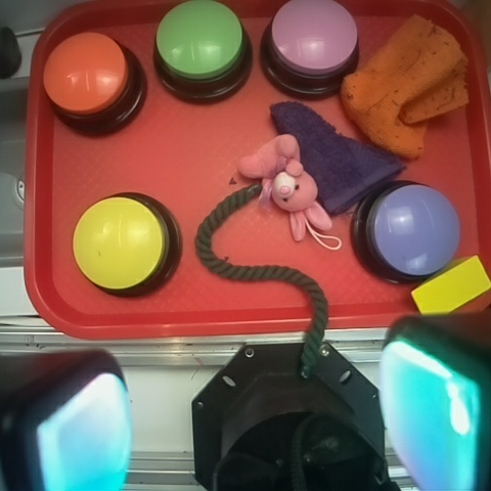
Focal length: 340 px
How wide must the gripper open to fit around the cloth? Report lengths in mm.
96 mm
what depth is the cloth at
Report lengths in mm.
253 mm
